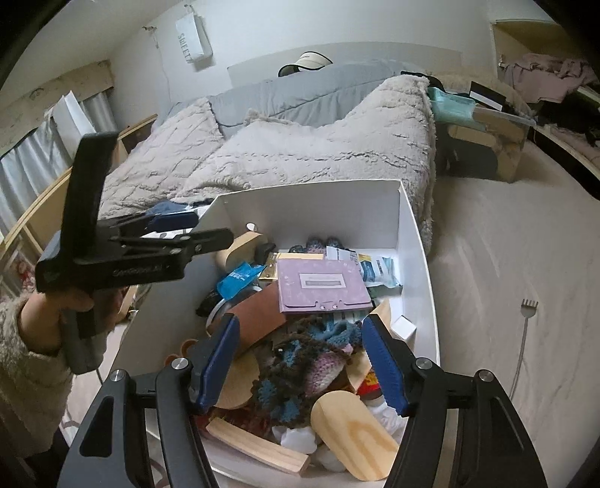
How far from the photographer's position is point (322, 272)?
0.814 feet

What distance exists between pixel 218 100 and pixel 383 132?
75.7cm

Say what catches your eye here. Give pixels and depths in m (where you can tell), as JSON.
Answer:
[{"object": "hanging white paper bag", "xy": [193, 38]}, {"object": "lilac card folder", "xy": [323, 285], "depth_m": 0.236}]

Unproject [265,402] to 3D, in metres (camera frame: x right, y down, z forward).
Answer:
(-0.029, 0.113, 0.155)

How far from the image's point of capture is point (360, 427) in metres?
0.137

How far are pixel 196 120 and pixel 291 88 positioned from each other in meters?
0.373

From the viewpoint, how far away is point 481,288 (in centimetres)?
25.8

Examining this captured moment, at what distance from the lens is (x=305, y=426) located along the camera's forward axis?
148 mm

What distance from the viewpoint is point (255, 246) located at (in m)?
0.344

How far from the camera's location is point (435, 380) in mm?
64

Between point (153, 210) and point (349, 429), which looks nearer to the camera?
point (349, 429)

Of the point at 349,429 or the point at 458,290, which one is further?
the point at 458,290

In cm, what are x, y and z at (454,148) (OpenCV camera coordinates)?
(36.1, -26.1, 41.7)

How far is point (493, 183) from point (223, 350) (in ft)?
2.173

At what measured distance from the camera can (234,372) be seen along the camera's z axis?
0.602 ft

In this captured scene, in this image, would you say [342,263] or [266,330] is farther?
[342,263]

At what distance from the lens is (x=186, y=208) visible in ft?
1.879

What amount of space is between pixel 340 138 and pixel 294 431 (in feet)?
1.436
